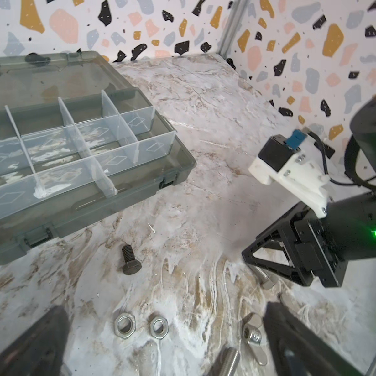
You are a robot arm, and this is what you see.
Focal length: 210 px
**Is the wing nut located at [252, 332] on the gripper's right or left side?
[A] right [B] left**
A

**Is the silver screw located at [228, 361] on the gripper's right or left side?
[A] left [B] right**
B

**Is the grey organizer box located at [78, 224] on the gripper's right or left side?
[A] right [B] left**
B

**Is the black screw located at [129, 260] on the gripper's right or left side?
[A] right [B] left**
B

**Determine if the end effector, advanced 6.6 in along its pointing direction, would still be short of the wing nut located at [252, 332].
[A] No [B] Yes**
A

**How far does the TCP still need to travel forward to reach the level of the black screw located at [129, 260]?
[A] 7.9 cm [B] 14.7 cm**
B

